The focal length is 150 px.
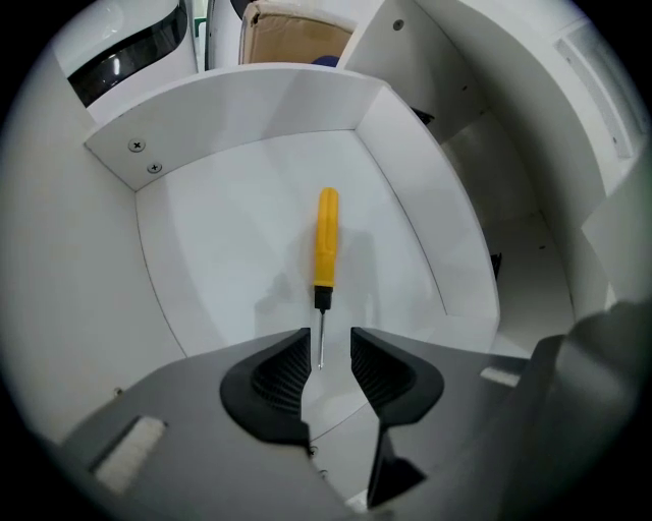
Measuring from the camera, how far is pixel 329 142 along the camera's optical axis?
0.172m

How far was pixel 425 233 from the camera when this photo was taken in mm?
182

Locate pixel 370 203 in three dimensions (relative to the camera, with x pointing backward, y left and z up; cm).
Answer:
(-17.8, -5.1, 6.7)

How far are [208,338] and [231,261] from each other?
7.4 centimetres

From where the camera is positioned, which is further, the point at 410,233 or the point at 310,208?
the point at 410,233

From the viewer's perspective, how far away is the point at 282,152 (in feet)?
0.493

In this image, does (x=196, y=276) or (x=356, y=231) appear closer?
(x=196, y=276)

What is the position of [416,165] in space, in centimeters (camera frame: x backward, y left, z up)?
(-15.1, -10.3, 10.9)

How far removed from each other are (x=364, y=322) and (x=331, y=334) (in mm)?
38

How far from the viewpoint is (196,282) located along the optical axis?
11.0 cm

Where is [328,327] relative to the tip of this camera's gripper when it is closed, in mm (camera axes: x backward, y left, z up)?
(-33, 8, -15)

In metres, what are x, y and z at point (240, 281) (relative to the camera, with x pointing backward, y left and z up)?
(-0.124, 0.077, -0.021)

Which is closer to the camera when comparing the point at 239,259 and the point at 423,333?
the point at 239,259

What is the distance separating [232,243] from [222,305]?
0.056 m

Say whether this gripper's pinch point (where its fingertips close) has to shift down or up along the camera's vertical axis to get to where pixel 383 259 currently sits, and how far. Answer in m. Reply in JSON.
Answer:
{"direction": "up", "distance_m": 0.051}

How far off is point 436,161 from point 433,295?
17.4cm

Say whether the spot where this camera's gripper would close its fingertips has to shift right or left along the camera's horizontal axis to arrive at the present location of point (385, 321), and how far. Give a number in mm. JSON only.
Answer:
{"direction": "right", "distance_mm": 58}

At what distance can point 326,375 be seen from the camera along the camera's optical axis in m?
0.135

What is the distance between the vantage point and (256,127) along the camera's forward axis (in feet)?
0.408

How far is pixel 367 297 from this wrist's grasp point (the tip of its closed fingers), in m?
0.062

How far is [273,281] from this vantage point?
133 mm

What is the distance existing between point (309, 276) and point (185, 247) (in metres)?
0.119

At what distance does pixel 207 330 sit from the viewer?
108mm

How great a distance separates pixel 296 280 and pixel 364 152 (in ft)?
0.634

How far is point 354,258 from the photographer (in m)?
0.161
